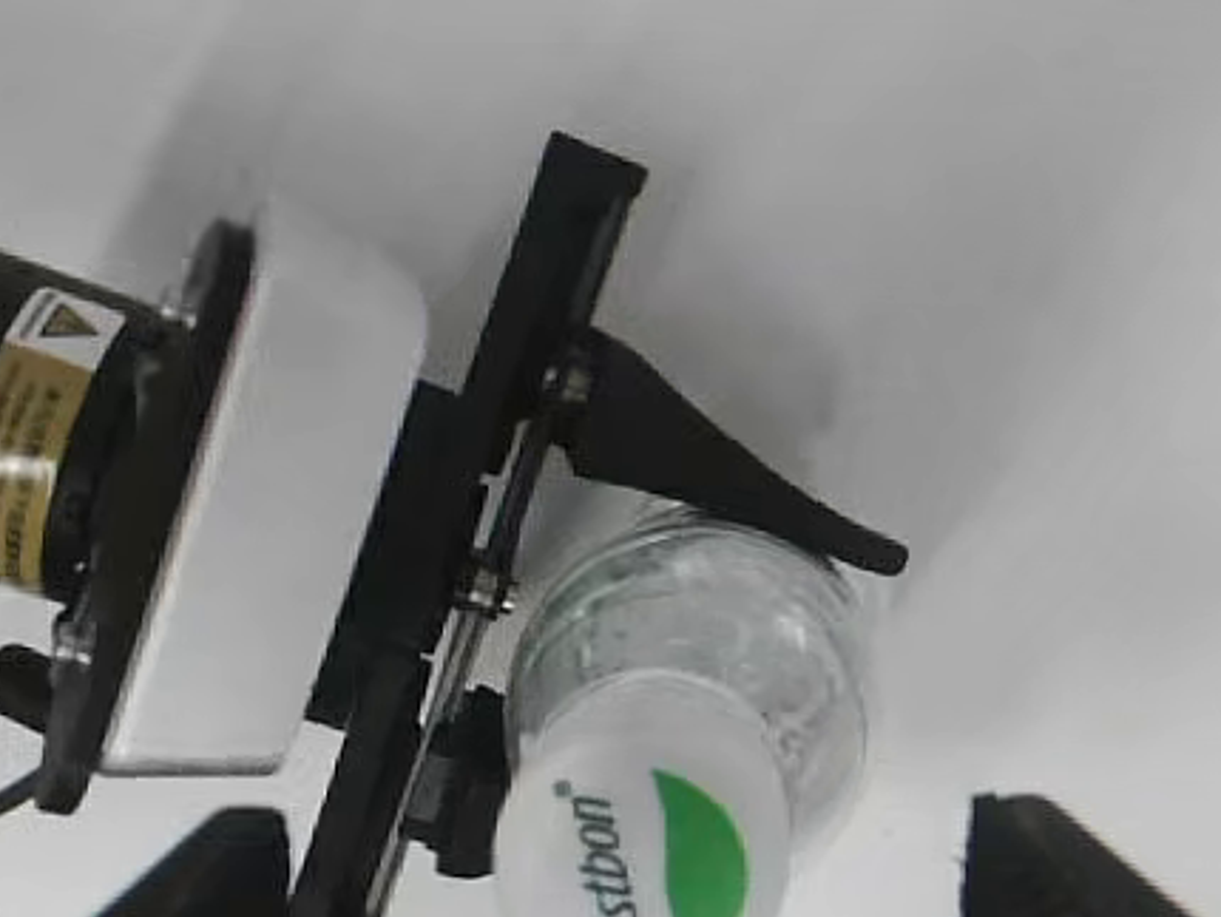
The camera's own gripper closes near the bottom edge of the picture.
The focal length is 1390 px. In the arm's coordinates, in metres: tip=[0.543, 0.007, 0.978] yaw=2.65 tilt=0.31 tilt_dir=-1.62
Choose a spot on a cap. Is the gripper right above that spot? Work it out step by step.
Cap: at (645, 838)
Where the gripper would land: (659, 815)
Offset right in the picture: about -0.001 m
Offset up in the picture: about -0.003 m
Picture right, in the arm's axes = (cos(yaw), sin(yaw)) = (cos(2.65), sin(2.65)) = (-0.882, 0.472)
Picture up, in the arm's axes = (-sin(yaw), cos(yaw)) = (-0.472, -0.882)
Move = offset right * picture right + offset up * picture up = -0.001 * (-0.882, 0.472) + (-0.003) * (-0.472, -0.882) = (0.002, 0.002) m
Goal = tip + move = (0.543, 0.007) + (0.002, 0.002) = (0.545, 0.009) m
Distance to move = sqrt(0.002^2 + 0.002^2) = 0.003 m
Lined up (within 0.02 m)? 0.003 < 0.02, so yes
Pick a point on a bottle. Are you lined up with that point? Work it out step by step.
Bottle: at (682, 716)
Where the gripper would land: (659, 815)
Offset right in the picture: about 0.002 m
Offset up in the picture: about 0.009 m
Picture right, in the arm's axes = (cos(yaw), sin(yaw)) = (cos(2.65), sin(2.65)) = (-0.882, 0.472)
Picture up, in the arm's axes = (-sin(yaw), cos(yaw)) = (-0.472, -0.882)
Move = offset right * picture right + offset up * picture up = 0.002 * (-0.882, 0.472) + 0.009 * (-0.472, -0.882) = (-0.006, -0.007) m
Goal = tip + move = (0.543, 0.007) + (-0.006, -0.007) = (0.537, 0.000) m
Distance to move = sqrt((-0.006)^2 + (-0.007)^2) = 0.009 m
Lined up (within 0.02 m)? 0.009 < 0.02, so yes
